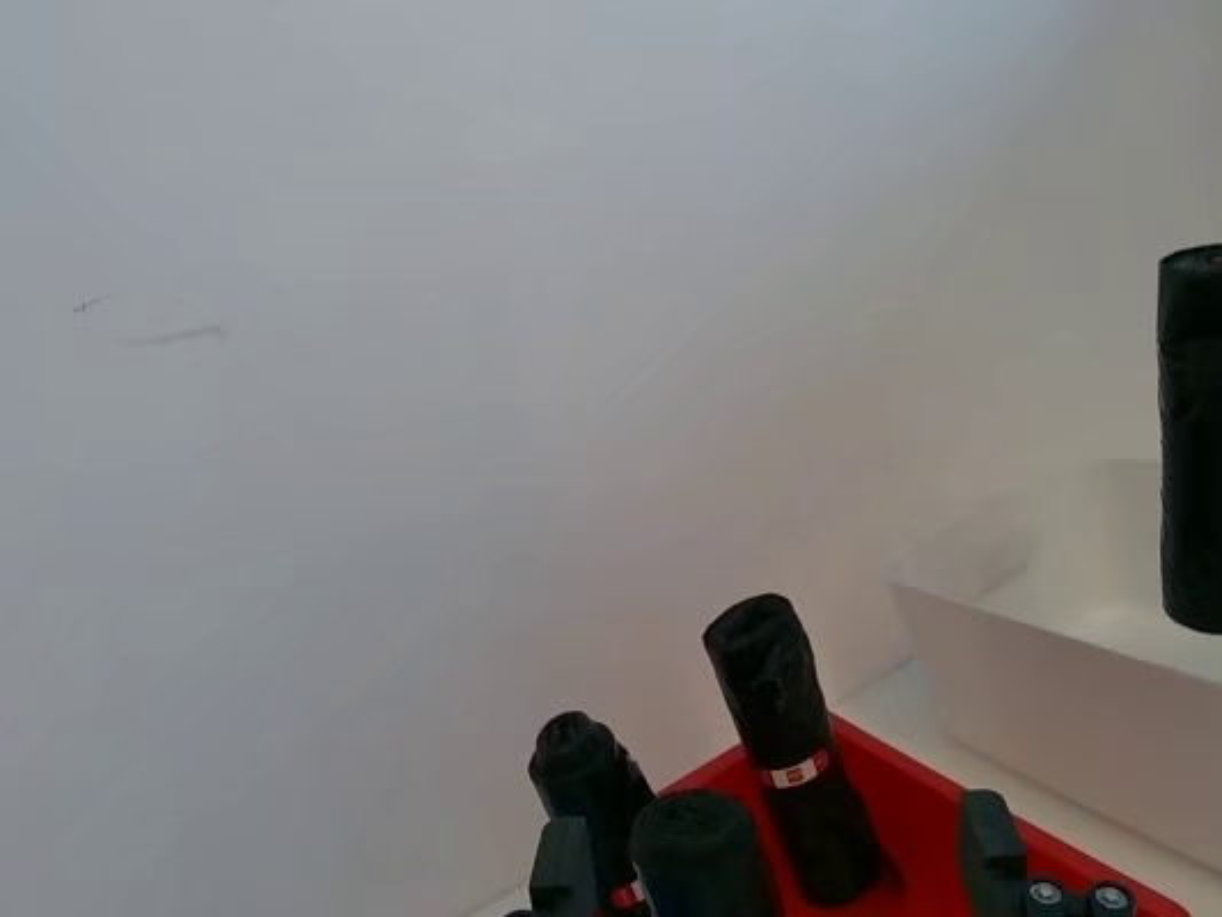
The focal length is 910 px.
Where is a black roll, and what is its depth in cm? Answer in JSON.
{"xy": [757, 643], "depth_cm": 39.2}
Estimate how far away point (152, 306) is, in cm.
40.2
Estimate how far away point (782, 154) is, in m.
0.542
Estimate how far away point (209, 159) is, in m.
0.404
